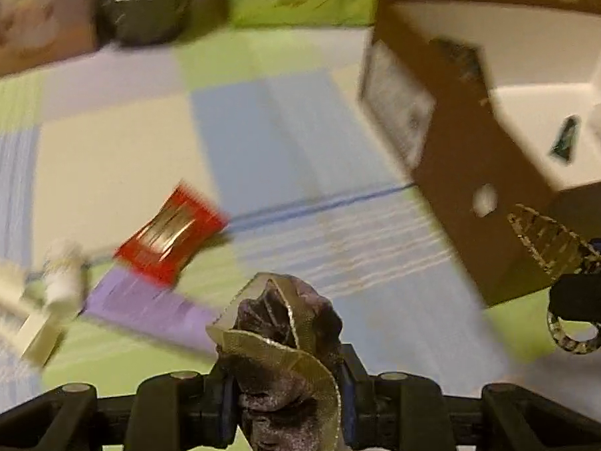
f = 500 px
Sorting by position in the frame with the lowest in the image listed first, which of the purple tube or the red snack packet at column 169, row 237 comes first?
the purple tube

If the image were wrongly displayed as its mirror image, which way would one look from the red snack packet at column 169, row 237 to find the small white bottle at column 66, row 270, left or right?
right

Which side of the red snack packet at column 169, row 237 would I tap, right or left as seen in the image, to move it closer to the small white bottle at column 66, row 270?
right

